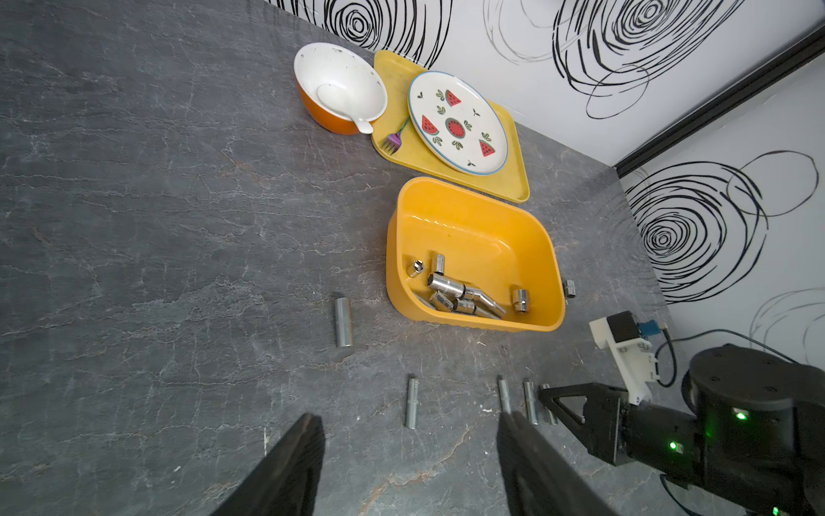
As shown by the wrist cam, the gripper reaches the fork in aim by moving up.
Counting only the direction the gripper points, the short socket located at (439, 282) is ahead of the jaw tips by 24.7 centimeters.
To grasp the fork, the jaws have to slide left.
